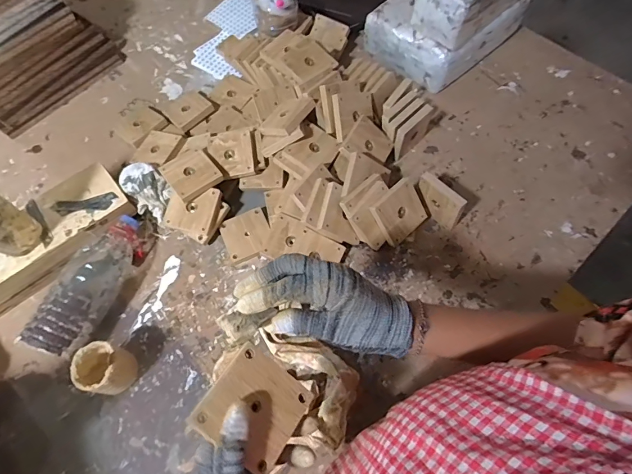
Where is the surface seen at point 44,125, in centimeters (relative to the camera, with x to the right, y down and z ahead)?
(-56.8, -23.4, 81.6)

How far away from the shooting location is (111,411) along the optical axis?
58.6cm

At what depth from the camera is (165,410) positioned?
0.578 meters

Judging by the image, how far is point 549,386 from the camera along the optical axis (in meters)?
0.241

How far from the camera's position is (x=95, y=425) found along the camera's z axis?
57.8 centimetres

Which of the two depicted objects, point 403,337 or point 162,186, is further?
point 162,186

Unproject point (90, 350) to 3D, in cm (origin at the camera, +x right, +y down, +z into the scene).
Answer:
(-32.4, 16.3, 56.1)

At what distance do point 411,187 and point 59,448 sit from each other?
663mm

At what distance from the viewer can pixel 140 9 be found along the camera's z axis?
3.160ft

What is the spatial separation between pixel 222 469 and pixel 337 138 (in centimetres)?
56.6

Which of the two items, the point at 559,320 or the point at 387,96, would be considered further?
the point at 387,96

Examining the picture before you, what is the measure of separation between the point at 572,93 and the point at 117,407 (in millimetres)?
1059

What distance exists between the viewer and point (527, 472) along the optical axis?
0.646 ft

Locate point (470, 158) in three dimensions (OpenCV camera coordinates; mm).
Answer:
(305, -154, 767)

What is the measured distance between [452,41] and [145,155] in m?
0.624

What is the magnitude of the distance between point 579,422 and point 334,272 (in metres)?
0.194

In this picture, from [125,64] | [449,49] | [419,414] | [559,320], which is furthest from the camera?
[125,64]

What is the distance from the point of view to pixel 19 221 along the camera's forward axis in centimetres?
59.2

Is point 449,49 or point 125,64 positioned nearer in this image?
point 449,49

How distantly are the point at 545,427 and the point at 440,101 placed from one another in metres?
0.766

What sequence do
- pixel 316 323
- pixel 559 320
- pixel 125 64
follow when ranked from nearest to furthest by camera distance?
pixel 316 323, pixel 559 320, pixel 125 64

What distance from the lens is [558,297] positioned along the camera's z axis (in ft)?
2.058

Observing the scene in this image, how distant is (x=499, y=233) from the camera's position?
687mm
